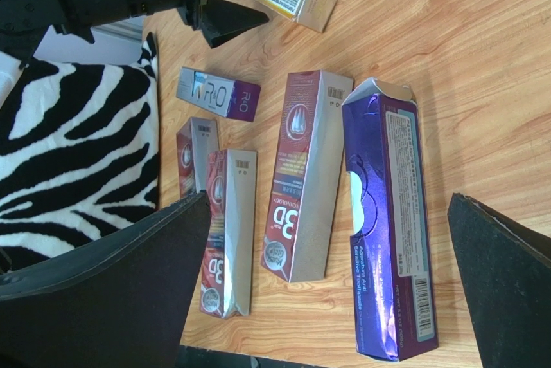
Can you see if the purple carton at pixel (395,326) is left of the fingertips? nope
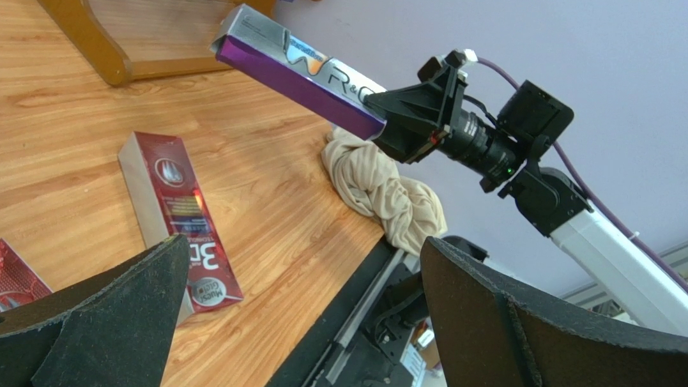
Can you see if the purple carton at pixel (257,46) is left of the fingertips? yep
